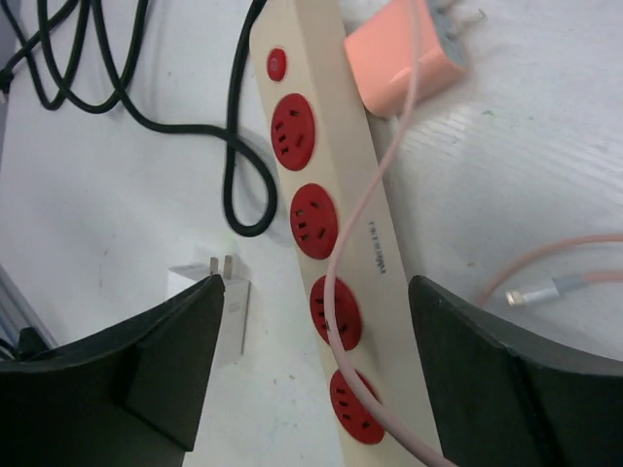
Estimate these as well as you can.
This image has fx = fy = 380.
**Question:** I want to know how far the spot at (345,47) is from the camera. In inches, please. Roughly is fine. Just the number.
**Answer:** 7

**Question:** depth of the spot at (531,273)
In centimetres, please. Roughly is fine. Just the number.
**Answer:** 17

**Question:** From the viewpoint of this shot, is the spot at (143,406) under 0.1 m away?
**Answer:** yep

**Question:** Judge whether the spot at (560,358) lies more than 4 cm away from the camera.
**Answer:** yep

